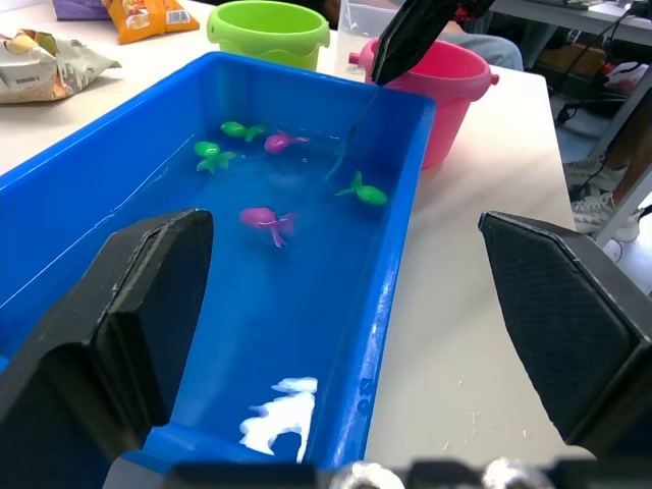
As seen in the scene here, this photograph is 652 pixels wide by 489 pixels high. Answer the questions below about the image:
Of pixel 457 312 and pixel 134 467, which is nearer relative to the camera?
pixel 134 467

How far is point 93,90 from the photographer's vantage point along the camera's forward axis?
16.22 inches

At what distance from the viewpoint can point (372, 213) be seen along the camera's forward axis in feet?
0.917

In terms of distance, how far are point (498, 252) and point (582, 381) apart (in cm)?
3.5

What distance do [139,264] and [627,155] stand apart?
2008 mm

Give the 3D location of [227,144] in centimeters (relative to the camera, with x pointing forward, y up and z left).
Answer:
(33.3, 8.5, 8.0)

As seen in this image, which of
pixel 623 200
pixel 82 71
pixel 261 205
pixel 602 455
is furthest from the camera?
pixel 623 200

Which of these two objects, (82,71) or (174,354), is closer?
(174,354)

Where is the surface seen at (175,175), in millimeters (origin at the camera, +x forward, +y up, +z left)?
(289, 51, 108)

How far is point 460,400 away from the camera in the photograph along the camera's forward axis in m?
0.186

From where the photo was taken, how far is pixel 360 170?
31.9cm

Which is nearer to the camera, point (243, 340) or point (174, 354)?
point (174, 354)

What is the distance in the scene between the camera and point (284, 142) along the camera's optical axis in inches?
13.12

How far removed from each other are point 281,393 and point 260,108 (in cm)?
24.3

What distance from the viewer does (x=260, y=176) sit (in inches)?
11.95

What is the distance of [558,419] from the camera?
6.9 cm

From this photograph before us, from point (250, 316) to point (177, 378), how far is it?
131 mm

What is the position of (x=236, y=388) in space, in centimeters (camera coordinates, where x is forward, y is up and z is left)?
(17.1, -6.1, 3.7)

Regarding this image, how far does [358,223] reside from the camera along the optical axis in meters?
0.268

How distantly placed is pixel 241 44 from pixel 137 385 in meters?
0.338

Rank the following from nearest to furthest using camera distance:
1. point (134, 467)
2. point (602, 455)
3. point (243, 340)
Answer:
point (602, 455) < point (134, 467) < point (243, 340)

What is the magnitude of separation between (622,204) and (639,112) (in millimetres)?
562

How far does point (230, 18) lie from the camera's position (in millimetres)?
385
